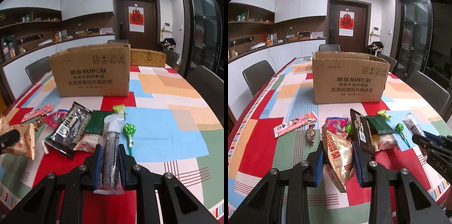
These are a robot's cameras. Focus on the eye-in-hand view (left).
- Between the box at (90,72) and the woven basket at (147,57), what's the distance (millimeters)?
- 448 mm
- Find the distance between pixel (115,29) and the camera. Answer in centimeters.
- 173 cm
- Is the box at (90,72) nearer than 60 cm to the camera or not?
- Yes
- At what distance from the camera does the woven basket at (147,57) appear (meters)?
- 0.56 m
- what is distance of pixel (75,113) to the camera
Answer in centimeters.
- 23 cm
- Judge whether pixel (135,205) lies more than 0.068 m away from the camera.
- Yes
